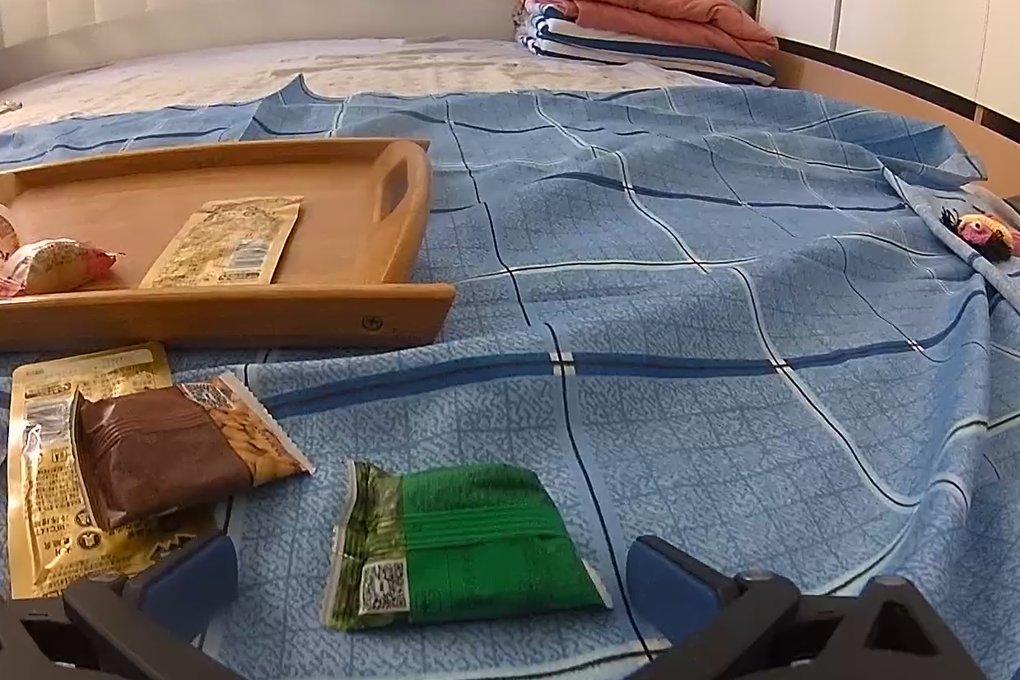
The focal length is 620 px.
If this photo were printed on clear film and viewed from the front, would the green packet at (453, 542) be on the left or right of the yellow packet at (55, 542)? right
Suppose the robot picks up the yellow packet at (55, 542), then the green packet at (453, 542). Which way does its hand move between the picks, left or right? right
